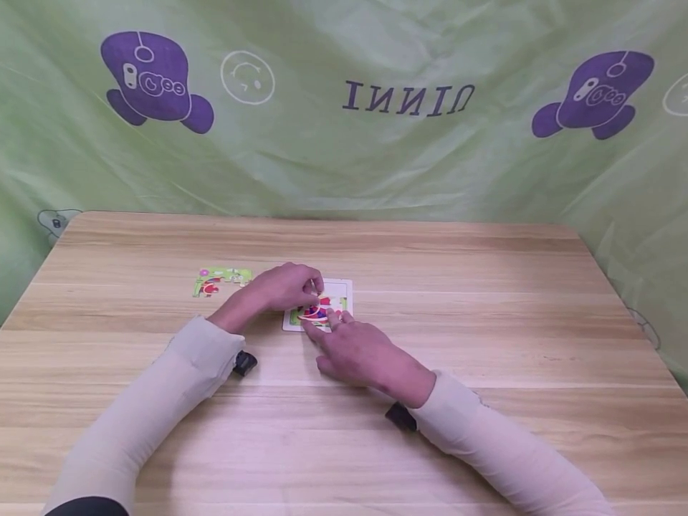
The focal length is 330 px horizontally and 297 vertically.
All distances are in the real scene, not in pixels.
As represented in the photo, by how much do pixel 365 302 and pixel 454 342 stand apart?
15.1 cm

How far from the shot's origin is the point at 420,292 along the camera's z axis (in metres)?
0.59

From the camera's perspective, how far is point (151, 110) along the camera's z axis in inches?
17.19

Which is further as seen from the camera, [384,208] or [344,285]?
[384,208]

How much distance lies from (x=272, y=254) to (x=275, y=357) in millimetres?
210

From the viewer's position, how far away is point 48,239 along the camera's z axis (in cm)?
61.4

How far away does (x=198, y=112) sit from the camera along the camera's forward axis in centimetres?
45.3

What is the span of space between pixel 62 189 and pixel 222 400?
0.51 m

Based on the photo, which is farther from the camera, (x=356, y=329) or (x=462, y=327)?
(x=462, y=327)

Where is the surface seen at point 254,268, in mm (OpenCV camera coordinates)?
(-157, 20, 574)

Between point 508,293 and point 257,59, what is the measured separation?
1.831 feet

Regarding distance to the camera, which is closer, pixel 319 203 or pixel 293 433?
pixel 293 433

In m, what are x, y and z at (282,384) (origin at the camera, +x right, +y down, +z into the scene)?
(-0.087, 0.197, 0.462)

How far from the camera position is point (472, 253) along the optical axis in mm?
655

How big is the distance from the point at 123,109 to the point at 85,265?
0.987 ft

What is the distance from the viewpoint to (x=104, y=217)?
606 millimetres

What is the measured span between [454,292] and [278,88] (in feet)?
1.47

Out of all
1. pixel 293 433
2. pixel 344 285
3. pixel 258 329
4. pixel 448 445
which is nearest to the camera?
pixel 448 445

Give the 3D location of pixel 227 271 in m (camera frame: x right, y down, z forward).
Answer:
(-0.204, 0.026, 0.567)

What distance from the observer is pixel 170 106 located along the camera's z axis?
434 mm

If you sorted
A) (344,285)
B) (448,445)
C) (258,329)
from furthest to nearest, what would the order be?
(344,285)
(258,329)
(448,445)

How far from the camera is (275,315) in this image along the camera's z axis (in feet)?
1.73

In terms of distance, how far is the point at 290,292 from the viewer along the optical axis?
45.1cm
